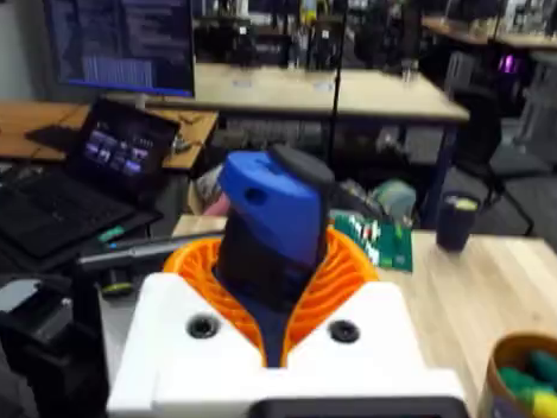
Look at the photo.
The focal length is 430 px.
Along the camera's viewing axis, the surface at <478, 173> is 2347 mm out.
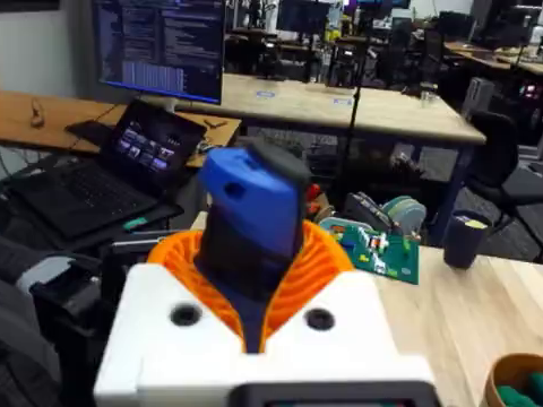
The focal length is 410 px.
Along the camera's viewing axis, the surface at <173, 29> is 1515 mm out.
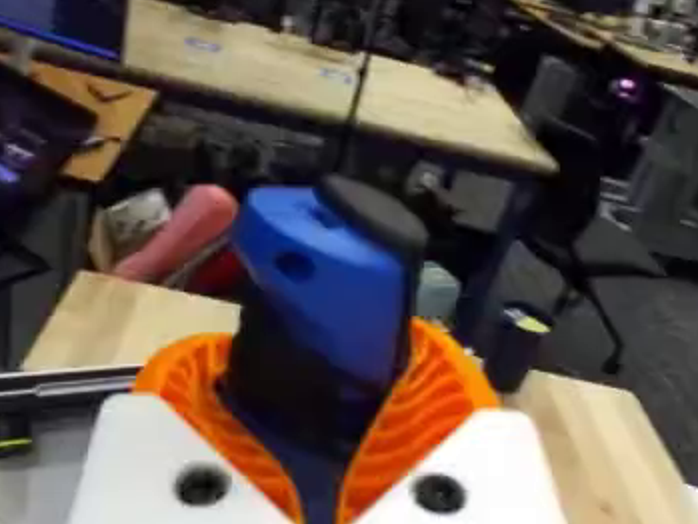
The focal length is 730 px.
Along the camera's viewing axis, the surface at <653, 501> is 826 mm out.
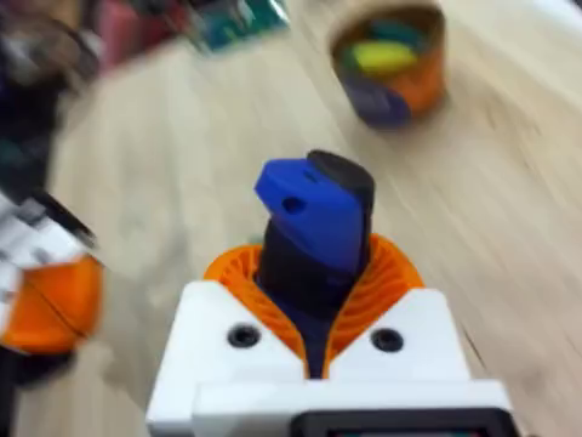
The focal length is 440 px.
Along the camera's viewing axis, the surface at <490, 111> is 511 mm out.
